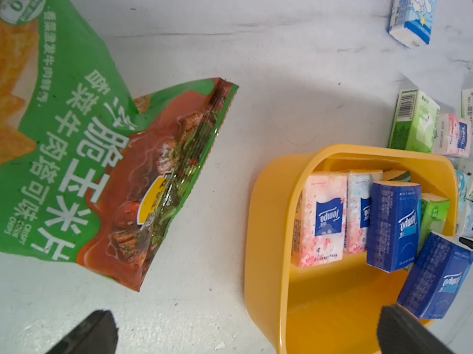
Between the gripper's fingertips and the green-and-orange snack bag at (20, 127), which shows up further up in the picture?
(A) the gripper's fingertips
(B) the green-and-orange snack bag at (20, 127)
(B) the green-and-orange snack bag at (20, 127)

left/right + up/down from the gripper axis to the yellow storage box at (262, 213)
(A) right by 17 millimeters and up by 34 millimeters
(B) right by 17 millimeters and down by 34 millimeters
(B) right by 17 millimeters and down by 34 millimeters

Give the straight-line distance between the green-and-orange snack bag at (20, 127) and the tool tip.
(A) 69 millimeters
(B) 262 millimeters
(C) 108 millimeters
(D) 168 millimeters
(C) 108 millimeters

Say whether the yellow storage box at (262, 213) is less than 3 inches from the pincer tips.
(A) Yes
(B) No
(B) No

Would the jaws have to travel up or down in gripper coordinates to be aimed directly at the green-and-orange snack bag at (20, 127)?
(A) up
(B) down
(A) up

